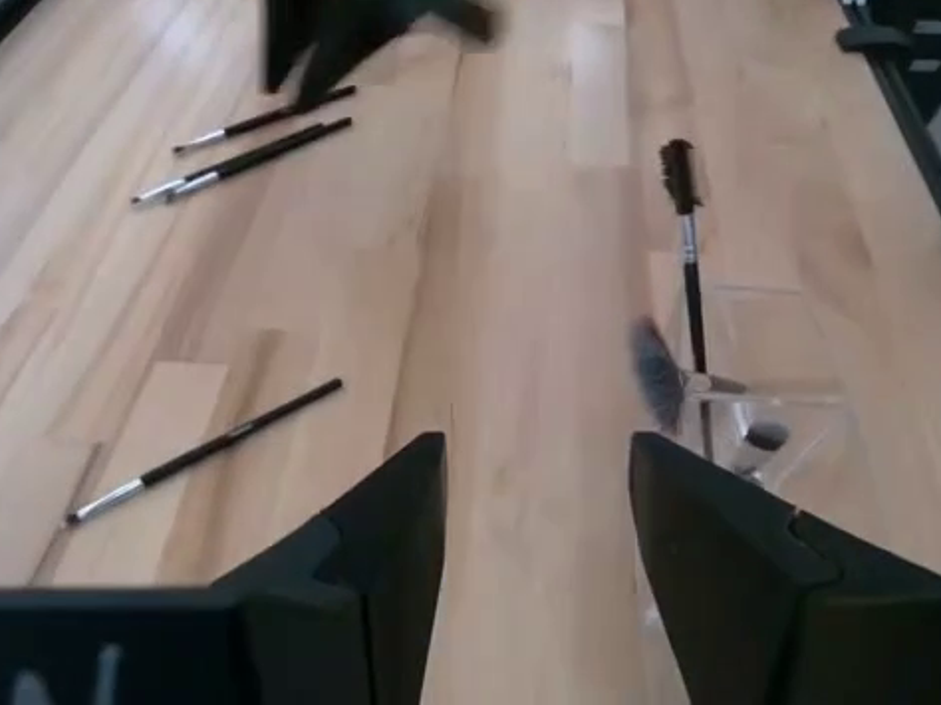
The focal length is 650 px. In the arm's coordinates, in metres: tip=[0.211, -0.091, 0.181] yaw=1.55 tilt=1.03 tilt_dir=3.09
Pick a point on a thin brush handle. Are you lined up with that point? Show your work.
Thin brush handle: pixel (272, 416)
Spot straight below the gripper: (487, 698)
Offset right in the image ≈ -0.111 m
Offset up in the image ≈ 0.130 m
Image right, in the arm's axes = (cos(yaw), sin(yaw)) = (cos(1.55), sin(1.55)) = (0.021, 1.000)
Image up, in the arm's axes = (-sin(yaw), cos(yaw)) = (-1.000, 0.021)
Move = offset right · image right + offset up · image up = -0.111 · (0.021, 1.000) + 0.130 · (-1.000, 0.021) = (-0.132, -0.108) m
Target = tip + move = (0.211, -0.091) + (-0.132, -0.108) = (0.079, -0.199) m
Distance to move = √((-0.132)² + (-0.108)²) = 0.171 m
Lined up (within 0.02 m)? 0.171 ≥ 0.02, so no
